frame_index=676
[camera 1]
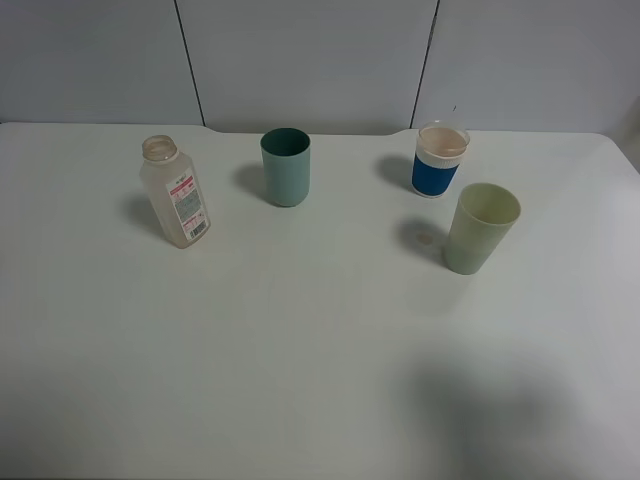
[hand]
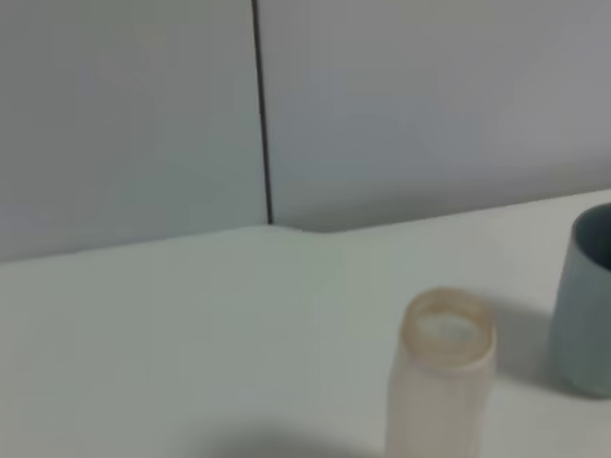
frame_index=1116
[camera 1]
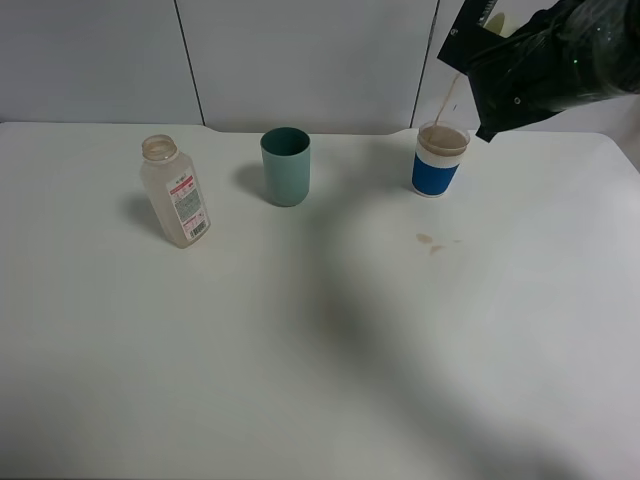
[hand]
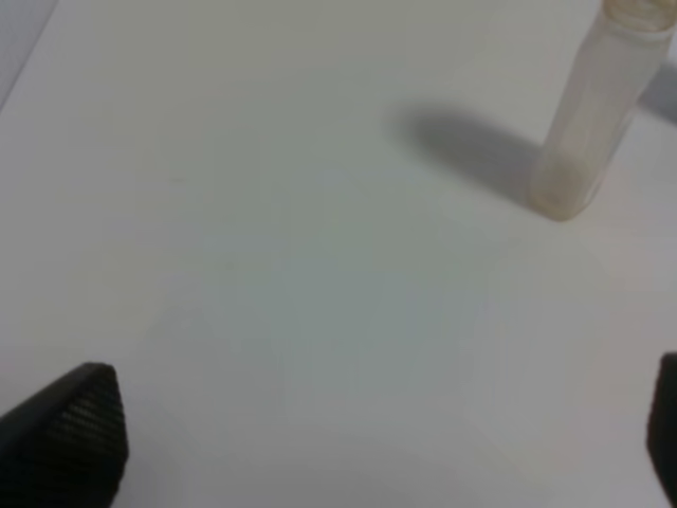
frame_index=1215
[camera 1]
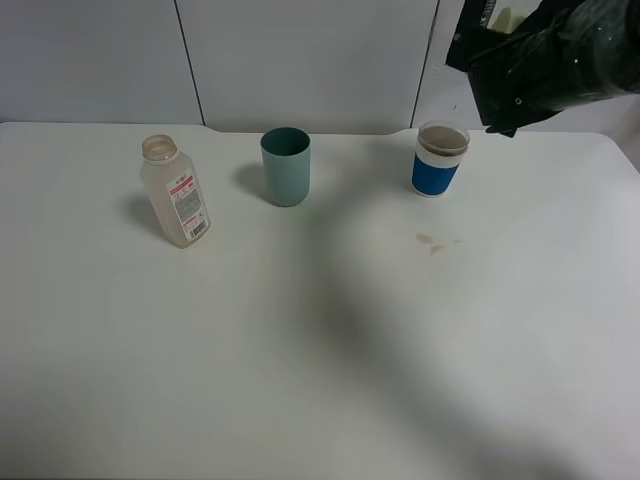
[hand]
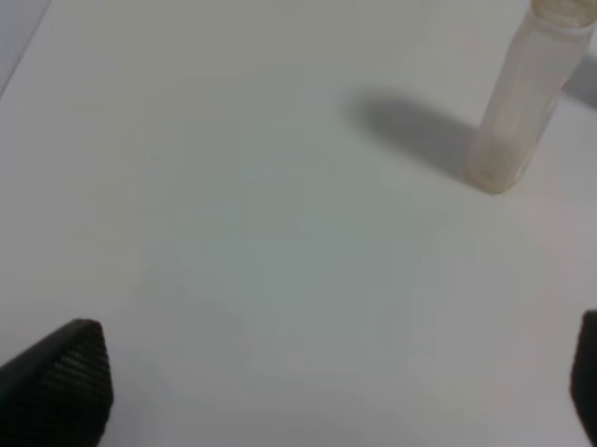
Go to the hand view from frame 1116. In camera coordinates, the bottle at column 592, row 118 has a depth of 35.5cm.
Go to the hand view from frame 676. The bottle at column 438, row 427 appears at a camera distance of 32.8cm.
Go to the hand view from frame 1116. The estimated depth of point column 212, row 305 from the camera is 35.3cm.
